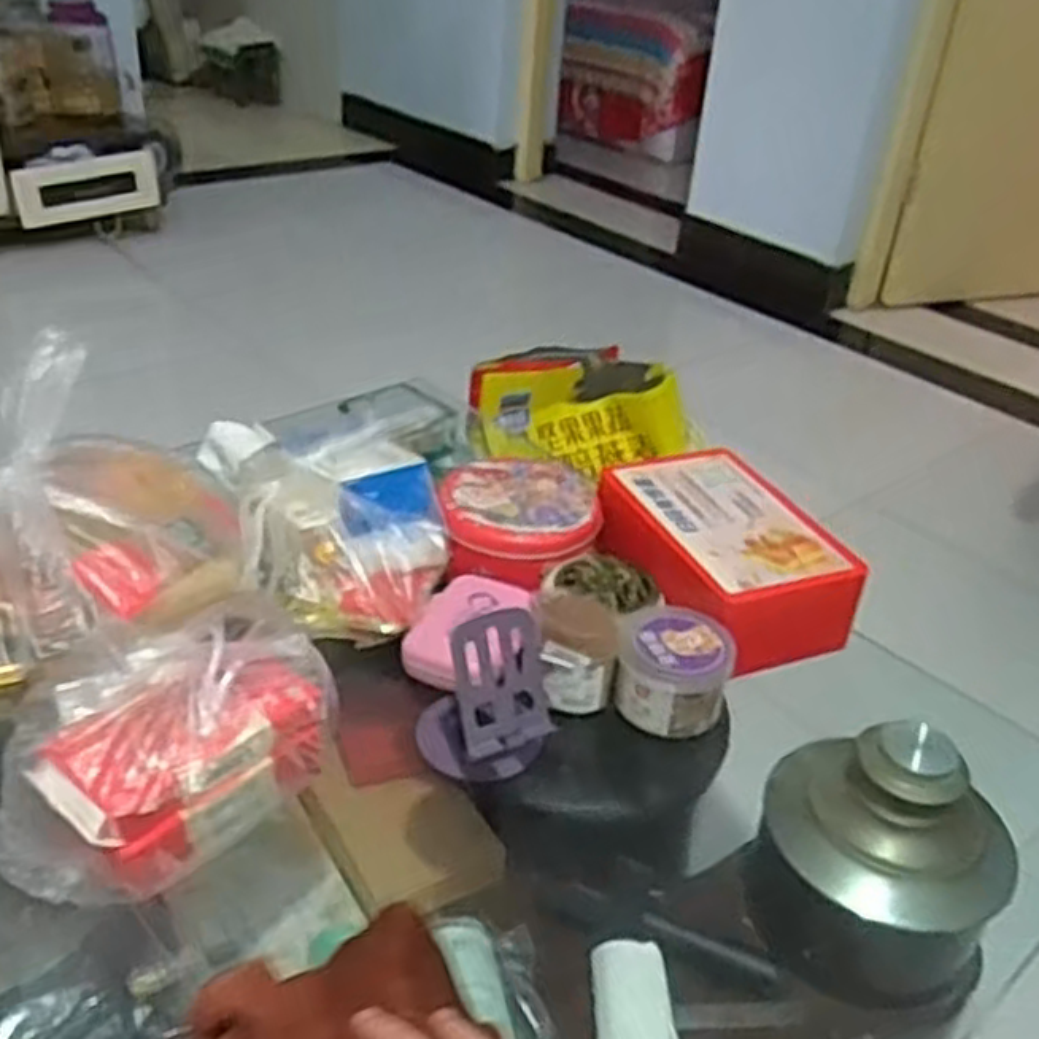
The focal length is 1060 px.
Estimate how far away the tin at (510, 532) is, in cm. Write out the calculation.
Endpoints: (442, 522), (603, 522)
Actual span ≈ 13.0 cm
Apparent span = 603 - 442 = 161 px
Distance = focal length * actual span / apparent span = 1060 * 13.0 / 161 = 85.6 cm
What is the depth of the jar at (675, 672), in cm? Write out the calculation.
Endpoints: (675, 606), (675, 740)
Actual span ≈ 9.4 cm
Apparent span = 740 - 606 = 134 px
Distance = focal length * actual span / apparent span = 1060 * 9.4 / 134 = 74.4 cm
